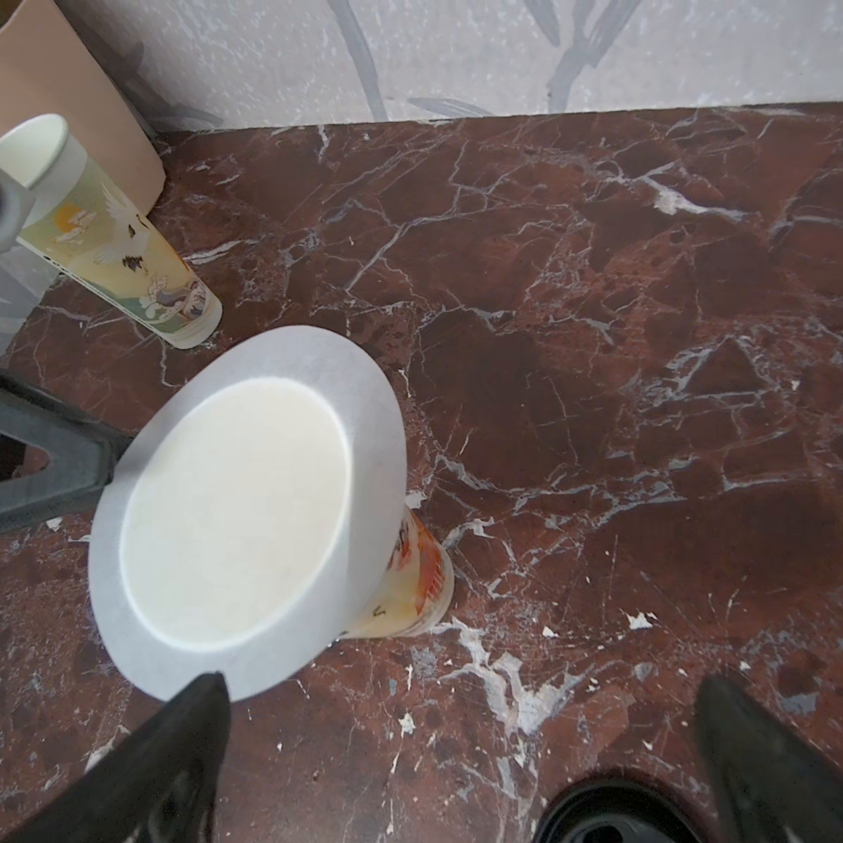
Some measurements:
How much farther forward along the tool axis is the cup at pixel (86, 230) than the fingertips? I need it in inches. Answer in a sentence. Projected onto the approach axis, the distance from the fingertips to the cup at pixel (86, 230) comes to 11.8 inches.
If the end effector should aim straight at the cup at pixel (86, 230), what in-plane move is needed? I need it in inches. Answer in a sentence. Centering the claw on the cup at pixel (86, 230) means moving it 10.6 inches left and 2.1 inches up.
